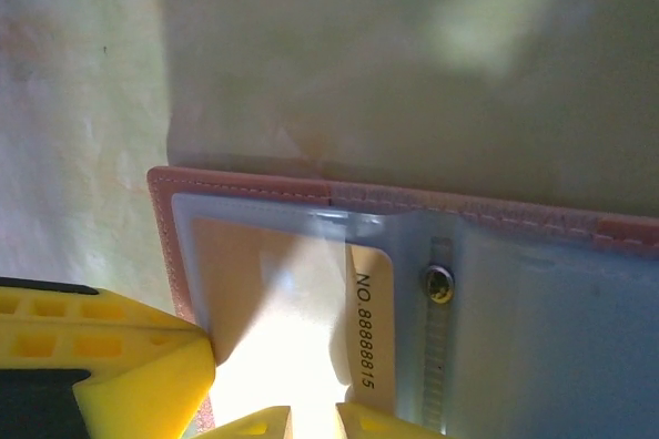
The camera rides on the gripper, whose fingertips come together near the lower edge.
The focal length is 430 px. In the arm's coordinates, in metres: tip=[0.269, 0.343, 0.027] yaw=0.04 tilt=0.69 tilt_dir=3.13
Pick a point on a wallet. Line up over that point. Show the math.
Wallet: at (493, 322)
Where the gripper would land: (335, 405)
Offset right in the image: about 0.029 m
Offset up in the image: about 0.032 m
Image right, in the arm's axes = (cos(yaw), sin(yaw)) = (cos(0.04), sin(0.04)) = (0.999, 0.040)
Image up, in the arm's axes = (-sin(yaw), cos(yaw)) = (-0.040, 0.999)
Move = offset right * image right + offset up * image up = 0.029 * (0.999, 0.040) + 0.032 * (-0.040, 0.999) = (0.028, 0.033) m
New position = tip + move = (0.269, 0.343) + (0.028, 0.033) = (0.297, 0.376) m
Length of the move = sqrt(0.028^2 + 0.033^2) = 0.043 m
Lined up before moving (within 0.02 m)? 0.043 >= 0.02, so no
